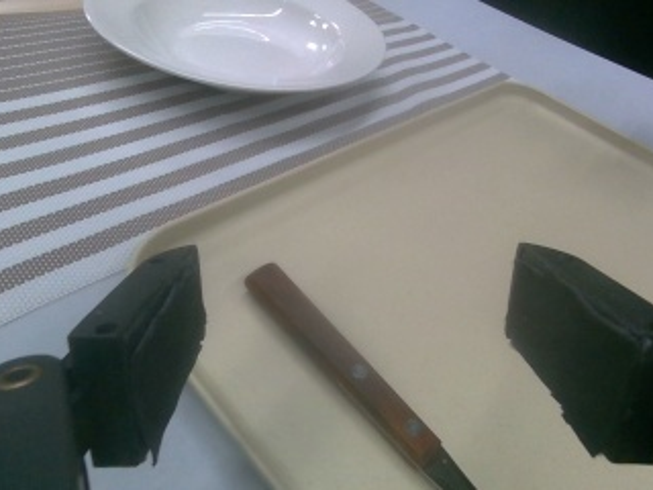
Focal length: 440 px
How far is the tray floor seen at (451, 223) from where the picture was taken?
A. 6.5 in
B. 24.6 in
C. 15.8 in
D. 10.2 in

D

Which is closer to where the photo was taken from, pixel (639, 190) or the fork handle seen at (345, 372)?
A. the fork handle seen at (345, 372)
B. pixel (639, 190)

A

please estimate depth for the placemat seen at (31, 131)
A. 5.8 in
B. 24.8 in
C. 9.4 in
D. 15.3 in

C

Depth-wise, pixel (270, 268) or pixel (84, 433): which comes first?
A. pixel (270, 268)
B. pixel (84, 433)

B

Which is closest to the camera between pixel (398, 84) and pixel (307, 470)?
A. pixel (398, 84)
B. pixel (307, 470)

B

Can you tell how far pixel (349, 99) is from the camera?
A. 57.3 in
B. 35.2 in
C. 21.6 in
D. 13.3 in

D

What is the depth value of pixel (45, 323)?
A. 6.6 in
B. 11.9 in

A

